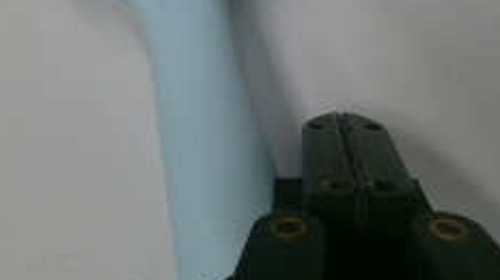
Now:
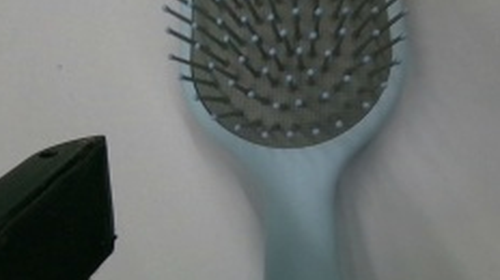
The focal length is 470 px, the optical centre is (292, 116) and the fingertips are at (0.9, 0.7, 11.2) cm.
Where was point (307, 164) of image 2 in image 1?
out of view
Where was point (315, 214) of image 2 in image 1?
[200, 22]
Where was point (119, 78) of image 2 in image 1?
out of view
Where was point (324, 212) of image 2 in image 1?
[211, 17]
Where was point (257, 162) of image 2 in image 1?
out of view
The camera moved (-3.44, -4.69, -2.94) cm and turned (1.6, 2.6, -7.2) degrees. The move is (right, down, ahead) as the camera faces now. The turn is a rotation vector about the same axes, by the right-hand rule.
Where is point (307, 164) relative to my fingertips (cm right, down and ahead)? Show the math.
Match in image 1: out of view, so can't triangulate
Depth ≈ 13.8 cm
Right of the camera = (x - centre x) * depth / focal length = (307 - 292) * 13.8 / 470 = 0.4 cm
Down from the camera = (y - centre y) * depth / focal length = (164 - 116) * 13.8 / 470 = 1.4 cm
From the fingertips = (right, down, depth) - fingertips = (0.4, 1.4, 13.8) - (0.9, 0.7, 11.2) = (-0.5, 0.7, 2.6) cm
Is that point where the fingertips would close? no
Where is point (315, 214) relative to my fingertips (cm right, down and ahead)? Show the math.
Match in image 1: (200, 22)
Lens distortion: small
With the camera's turn undone = (200, 22) rotated by (-1.6, -2.6, 7.2) degrees = (190, 23)
Disparity in y = 23 - 214 = -191 px
Pixels from centre = 23 - 116 = -93 px
Depth = (focal length * move down - pixels from centre * move ahead) / disparity = (470 * (-4.69) - (-93) * (-2.94)) / (-191) = (-2204.3 - 273.42) / (-191) = -2477.72 / (-191) = 13.0 cm
Right of the camera = (x - centre x) * depth / focal length = (315 - 292) * 13.0 / 470 = 0.6 cm
Down from the camera = (y - centre y) * depth / focal length = (214 - 116) * 13.0 / 470 = 2.7 cm
From the fingertips = (right, down, depth) - fingertips = (0.6, 2.7, 13.0) - (0.9, 0.7, 11.2) = (-0.3, 2.0, 1.8) cm
Is that point where the fingertips would close? no
